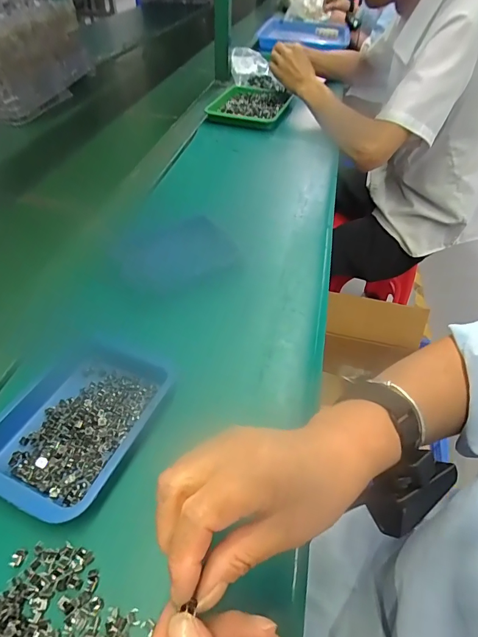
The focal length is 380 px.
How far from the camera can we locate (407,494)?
0.248m

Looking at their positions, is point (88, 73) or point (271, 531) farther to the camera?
point (88, 73)

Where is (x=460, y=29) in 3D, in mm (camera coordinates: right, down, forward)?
(398, -521, 676)

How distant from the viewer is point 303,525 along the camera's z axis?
0.197 m

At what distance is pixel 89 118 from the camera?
1021 millimetres

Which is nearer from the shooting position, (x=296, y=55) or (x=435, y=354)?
(x=435, y=354)

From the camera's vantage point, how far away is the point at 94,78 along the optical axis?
1069mm

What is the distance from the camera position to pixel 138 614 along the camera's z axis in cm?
24.6

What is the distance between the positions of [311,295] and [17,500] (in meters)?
0.351

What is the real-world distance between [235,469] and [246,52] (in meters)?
1.202

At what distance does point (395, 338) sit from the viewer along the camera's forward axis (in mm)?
1099

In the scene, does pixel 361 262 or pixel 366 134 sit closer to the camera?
pixel 366 134

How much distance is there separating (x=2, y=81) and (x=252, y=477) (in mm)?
972

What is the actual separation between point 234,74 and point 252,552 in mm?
1197

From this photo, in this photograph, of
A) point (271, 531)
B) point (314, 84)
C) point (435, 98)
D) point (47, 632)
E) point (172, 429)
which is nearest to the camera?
point (271, 531)

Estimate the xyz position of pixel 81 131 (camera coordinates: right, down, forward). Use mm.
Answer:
(-424, -504, 1011)

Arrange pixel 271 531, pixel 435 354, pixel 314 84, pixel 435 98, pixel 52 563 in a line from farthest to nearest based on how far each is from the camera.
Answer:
pixel 314 84
pixel 435 98
pixel 435 354
pixel 52 563
pixel 271 531

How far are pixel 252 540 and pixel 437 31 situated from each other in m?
0.875

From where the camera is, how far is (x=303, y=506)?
196 mm

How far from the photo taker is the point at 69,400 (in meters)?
0.350

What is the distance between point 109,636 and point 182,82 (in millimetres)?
1315

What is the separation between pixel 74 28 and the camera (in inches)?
38.20

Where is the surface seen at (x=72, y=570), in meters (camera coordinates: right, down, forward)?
(-0.115, 0.175, 0.261)
